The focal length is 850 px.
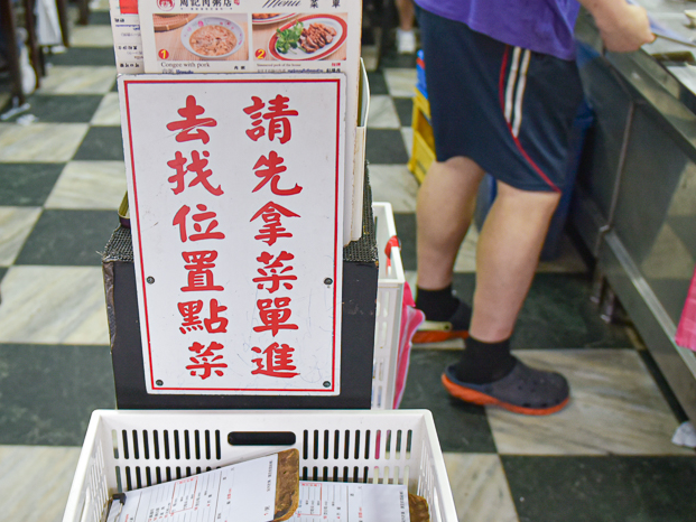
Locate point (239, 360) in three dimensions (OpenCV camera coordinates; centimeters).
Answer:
(-14, 13, 107)

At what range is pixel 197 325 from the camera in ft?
3.41

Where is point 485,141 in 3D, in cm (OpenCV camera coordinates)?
(29, -25, 184)

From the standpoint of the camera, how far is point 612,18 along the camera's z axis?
1669mm

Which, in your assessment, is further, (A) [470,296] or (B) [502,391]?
(A) [470,296]

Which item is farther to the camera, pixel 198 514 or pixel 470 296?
pixel 470 296

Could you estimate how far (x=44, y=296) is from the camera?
244 cm

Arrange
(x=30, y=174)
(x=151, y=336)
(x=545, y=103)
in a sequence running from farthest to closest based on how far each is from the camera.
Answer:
(x=30, y=174) > (x=545, y=103) > (x=151, y=336)

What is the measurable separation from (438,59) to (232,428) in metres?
1.02

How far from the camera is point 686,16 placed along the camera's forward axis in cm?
214

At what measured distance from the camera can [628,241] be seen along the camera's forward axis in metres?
2.33

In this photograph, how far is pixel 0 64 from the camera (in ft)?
13.4

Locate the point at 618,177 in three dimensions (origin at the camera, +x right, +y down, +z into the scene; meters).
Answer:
(0.71, -0.22, 2.37)

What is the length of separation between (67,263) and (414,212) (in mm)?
1192

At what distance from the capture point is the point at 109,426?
1118mm

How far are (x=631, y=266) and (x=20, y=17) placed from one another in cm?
326

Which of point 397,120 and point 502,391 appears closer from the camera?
point 502,391

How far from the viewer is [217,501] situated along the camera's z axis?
106 centimetres

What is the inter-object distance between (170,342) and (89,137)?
8.84 ft

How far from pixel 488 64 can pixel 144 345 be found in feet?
3.35

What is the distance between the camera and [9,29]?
3.70 m

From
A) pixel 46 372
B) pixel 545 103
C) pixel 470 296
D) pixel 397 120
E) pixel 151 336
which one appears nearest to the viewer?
pixel 151 336

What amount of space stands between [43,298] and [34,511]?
873 mm
